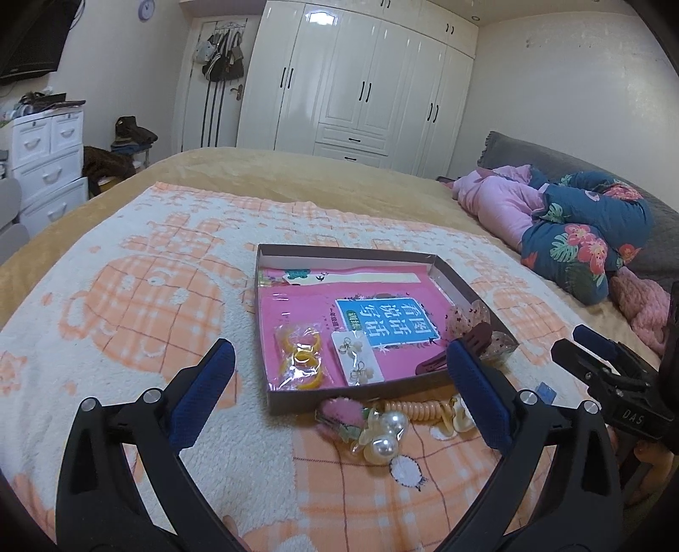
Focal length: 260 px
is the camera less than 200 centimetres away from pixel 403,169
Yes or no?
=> no
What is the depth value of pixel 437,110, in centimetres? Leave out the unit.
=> 235.9
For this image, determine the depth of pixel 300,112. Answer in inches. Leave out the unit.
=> 87.7
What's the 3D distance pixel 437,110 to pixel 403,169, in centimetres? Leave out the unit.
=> 82.3
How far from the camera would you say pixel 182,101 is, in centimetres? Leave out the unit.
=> 224.7
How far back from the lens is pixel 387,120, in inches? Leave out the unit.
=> 93.9
